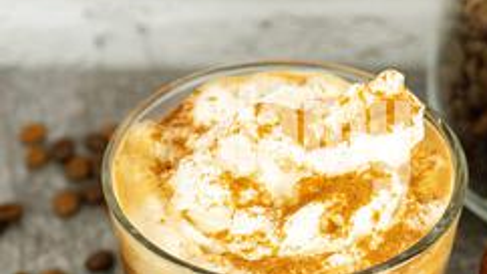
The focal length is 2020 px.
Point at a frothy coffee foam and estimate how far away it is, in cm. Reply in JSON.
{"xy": [284, 176], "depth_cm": 49.8}
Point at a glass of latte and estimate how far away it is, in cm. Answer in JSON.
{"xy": [284, 264], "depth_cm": 48.4}
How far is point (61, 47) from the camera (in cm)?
68.7
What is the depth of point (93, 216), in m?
0.62
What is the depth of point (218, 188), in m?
0.49
